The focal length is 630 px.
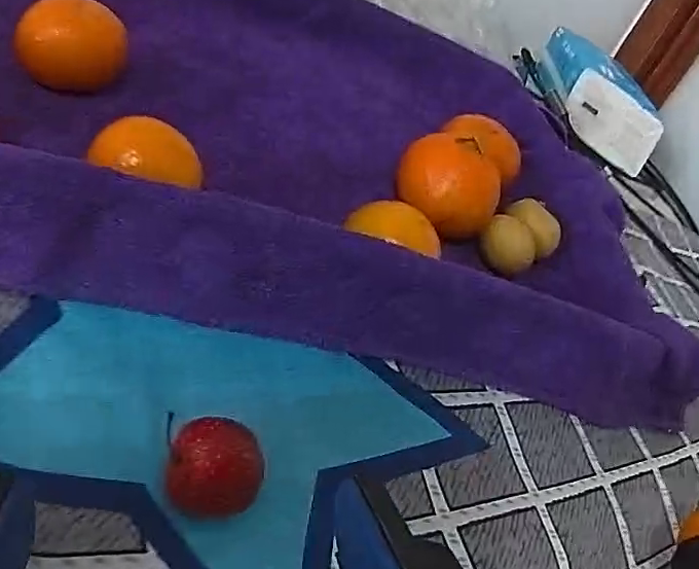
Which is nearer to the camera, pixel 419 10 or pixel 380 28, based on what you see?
pixel 380 28

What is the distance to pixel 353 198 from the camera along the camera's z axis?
0.794ft

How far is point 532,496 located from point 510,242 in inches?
4.04

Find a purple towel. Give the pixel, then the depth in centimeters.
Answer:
(247, 265), 16.0 centimeters

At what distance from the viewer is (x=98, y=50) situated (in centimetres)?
19.4

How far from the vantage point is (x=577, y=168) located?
1.021ft

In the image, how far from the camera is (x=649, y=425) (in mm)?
260

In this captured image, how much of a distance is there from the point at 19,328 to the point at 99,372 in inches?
0.91

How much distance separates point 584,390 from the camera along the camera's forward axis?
0.755 feet

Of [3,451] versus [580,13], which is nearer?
[3,451]

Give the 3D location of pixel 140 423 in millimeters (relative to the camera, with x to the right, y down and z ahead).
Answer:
(-49, 33, 142)

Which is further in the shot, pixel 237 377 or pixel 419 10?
pixel 419 10

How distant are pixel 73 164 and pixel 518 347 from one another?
149mm

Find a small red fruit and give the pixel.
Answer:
[214, 466]

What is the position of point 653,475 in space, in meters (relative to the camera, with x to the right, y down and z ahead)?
(0.135, 0.077, 0.241)

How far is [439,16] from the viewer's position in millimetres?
437

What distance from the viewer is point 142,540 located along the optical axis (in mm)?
124

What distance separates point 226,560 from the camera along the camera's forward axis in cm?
13.2

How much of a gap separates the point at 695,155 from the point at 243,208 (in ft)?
2.071
